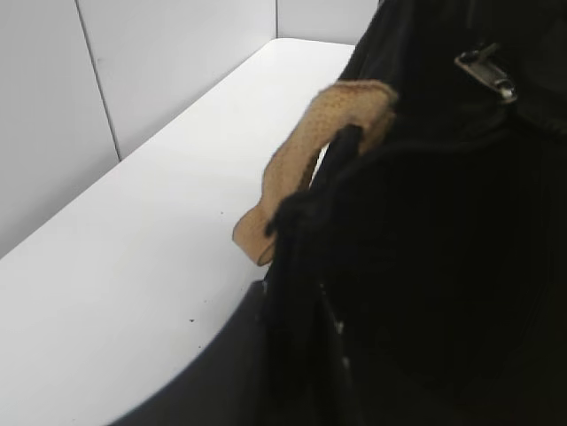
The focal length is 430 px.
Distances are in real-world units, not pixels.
Going straight from point (118, 74) to point (69, 193) covers 5.2 inches.
Seen from the camera, point (230, 28) lies at a depth of 25.9 inches.
In this photo, of point (118, 74) and point (213, 106), the more distant one is point (213, 106).
Measured from the camera, point (48, 311) is 12.3 inches away.
From point (230, 28) to point (29, 230) it is 16.3 inches.
Point (29, 230) is at a depth of 15.5 inches.
Looking through the camera, point (69, 193) is about 16.8 inches away.
